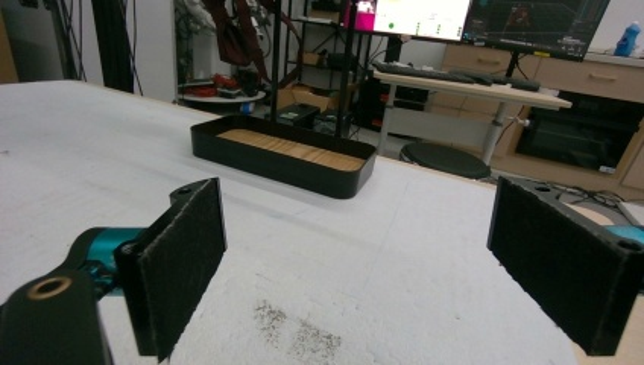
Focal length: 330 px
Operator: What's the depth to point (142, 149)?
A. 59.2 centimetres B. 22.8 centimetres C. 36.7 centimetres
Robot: C
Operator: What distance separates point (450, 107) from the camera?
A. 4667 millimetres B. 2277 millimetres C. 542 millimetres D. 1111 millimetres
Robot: B
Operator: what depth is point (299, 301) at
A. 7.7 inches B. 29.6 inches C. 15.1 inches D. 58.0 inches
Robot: A
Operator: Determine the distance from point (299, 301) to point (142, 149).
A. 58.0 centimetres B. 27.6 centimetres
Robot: B
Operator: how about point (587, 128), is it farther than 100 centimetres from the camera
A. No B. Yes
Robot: B
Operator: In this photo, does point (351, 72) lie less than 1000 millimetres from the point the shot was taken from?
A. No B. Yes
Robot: A
